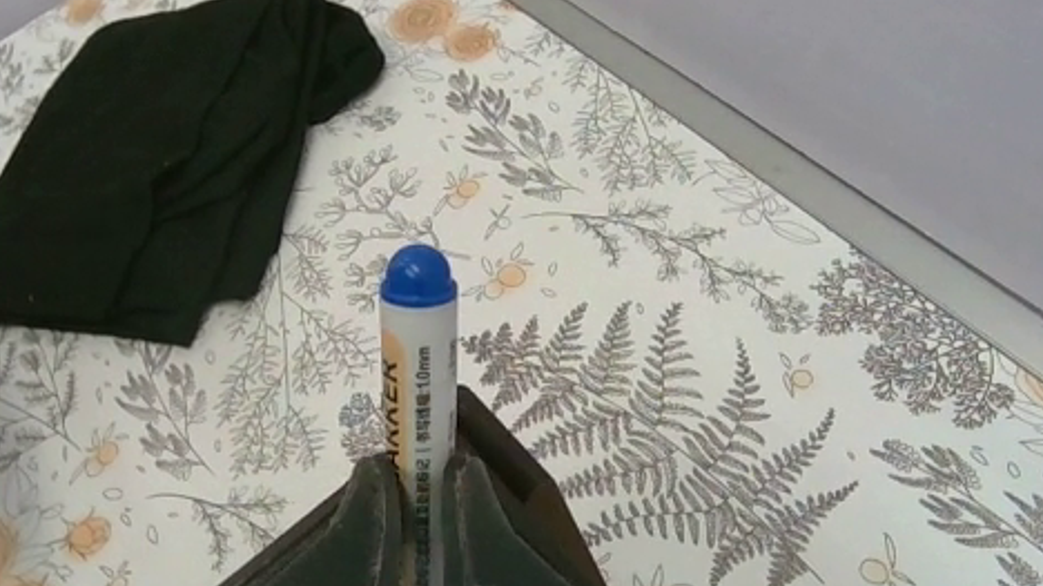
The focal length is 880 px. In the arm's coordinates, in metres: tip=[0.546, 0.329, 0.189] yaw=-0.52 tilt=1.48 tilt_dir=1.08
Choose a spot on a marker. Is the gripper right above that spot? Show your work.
Marker: at (415, 368)
Going straight down, the gripper lands at: (427, 478)
Gap right in the image ≈ 0.005 m
Gap up in the image ≈ 0.005 m
Image right, in the arm's axes = (cos(yaw), sin(yaw)) = (cos(-0.52), sin(-0.52)) = (0.868, -0.497)
Image up, in the arm's axes = (-sin(yaw), cos(yaw)) = (0.497, 0.868)
Move = gap right · image right + gap up · image up = 0.005 · (0.868, -0.497) + 0.005 · (0.497, 0.868) = (0.007, 0.002) m
Target = tip + move = (0.546, 0.329) + (0.007, 0.002) = (0.553, 0.331) m
Length of the move = √(0.007² + 0.002²) = 0.007 m
Lined up (within 0.02 m)? 0.007 < 0.02, so yes
